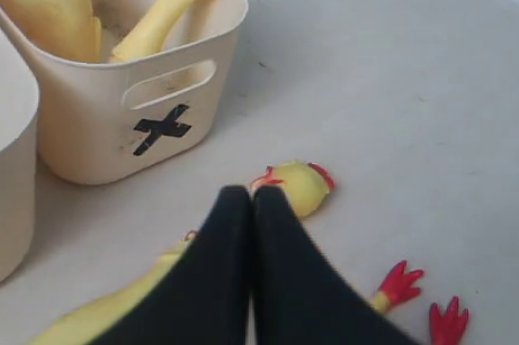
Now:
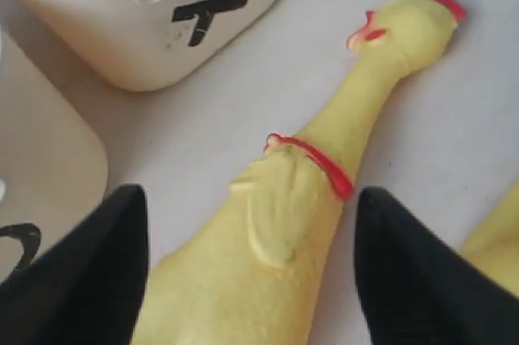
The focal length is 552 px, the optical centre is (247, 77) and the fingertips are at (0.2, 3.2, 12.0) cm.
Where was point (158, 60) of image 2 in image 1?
[107, 157]
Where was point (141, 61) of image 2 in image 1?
[96, 153]
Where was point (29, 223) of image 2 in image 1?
out of view
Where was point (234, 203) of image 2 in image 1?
[162, 267]
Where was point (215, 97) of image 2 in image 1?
[136, 203]
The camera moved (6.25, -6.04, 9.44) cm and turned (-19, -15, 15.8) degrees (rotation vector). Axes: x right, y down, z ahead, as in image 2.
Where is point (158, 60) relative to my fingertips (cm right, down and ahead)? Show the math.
Same point in image 1: (107, 157)
Lens distortion: small
Without the rotation = (107, 157) rotated by (19, 15, -15.8) degrees = (255, -12)
Shift in x = 255 - 158 = 97 px
Pixels from centre = 255 - 247 = 8 px
Depth = (focal length × move right - pixels from centre × move ahead) / shift = (552 × 6.25 - 8 × 9.44) / 97 = (3450 - 75.52) / 97 = 3374.48 / 97 = 34.8 cm
Right of the camera = (x - centre x) × depth / focal length = (158 - 247) × 34.8 / 552 = -5.6 cm
Down from the camera = (y - centre y) × depth / focal length = (60 - 77) × 34.8 / 552 = -1.1 cm
Offset = (right, down, depth) - fingertips = (-5.6, -1.1, 34.8) - (0.2, 3.2, 12.0) = (-5.8, -4.3, 22.8) cm
If I closed now, would that point be between the fingertips? no
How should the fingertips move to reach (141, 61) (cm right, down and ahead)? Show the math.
Same point in image 1: (96, 153)
Lens distortion: small
Without the rotation = (96, 153) rotated by (19, 15, -15.8) degrees = (244, -12)
Shift in x = 244 - 141 = 103 px
Pixels from centre = 244 - 247 = -3 px
Depth = (focal length × move right - pixels from centre × move ahead) / shift = (552 × 6.25 - (-3) × 9.44) / 103 = (3450 - (-28.32)) / 103 = 3478.32 / 103 = 33.8 cm
Right of the camera = (x - centre x) × depth / focal length = (141 - 247) × 33.8 / 552 = -6.5 cm
Down from the camera = (y - centre y) × depth / focal length = (61 - 77) × 33.8 / 552 = -1.0 cm
Offset = (right, down, depth) - fingertips = (-6.5, -1.0, 33.8) - (0.2, 3.2, 12.0) = (-6.7, -4.2, 21.8) cm
If I closed now, would that point be between the fingertips? no
